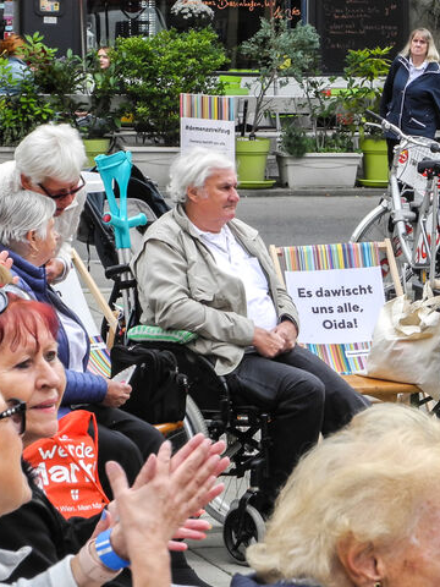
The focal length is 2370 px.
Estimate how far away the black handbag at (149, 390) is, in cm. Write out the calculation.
Edges: (152, 348), (152, 425)
Real size ≈ 28.2 cm
Size in the image = 425 - 348 = 77 px
Depth = focal length * real size / size in the image = 2370 * 28.2 / 77 = 868.0 cm
